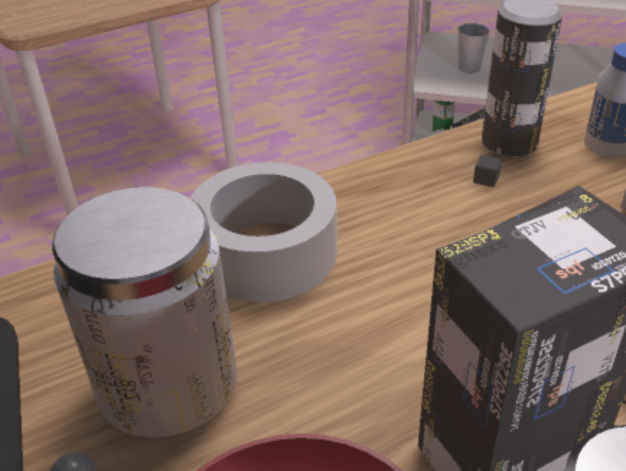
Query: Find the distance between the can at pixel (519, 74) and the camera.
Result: Maybe 64 cm.
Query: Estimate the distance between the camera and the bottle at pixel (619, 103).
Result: About 66 cm.
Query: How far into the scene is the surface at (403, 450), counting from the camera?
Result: That's 46 cm.
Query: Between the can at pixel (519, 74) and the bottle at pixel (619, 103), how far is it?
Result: About 10 cm, straight-line.
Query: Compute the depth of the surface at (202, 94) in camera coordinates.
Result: About 220 cm.
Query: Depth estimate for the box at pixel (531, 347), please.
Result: Its depth is about 33 cm.
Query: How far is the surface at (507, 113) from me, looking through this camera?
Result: About 66 cm.
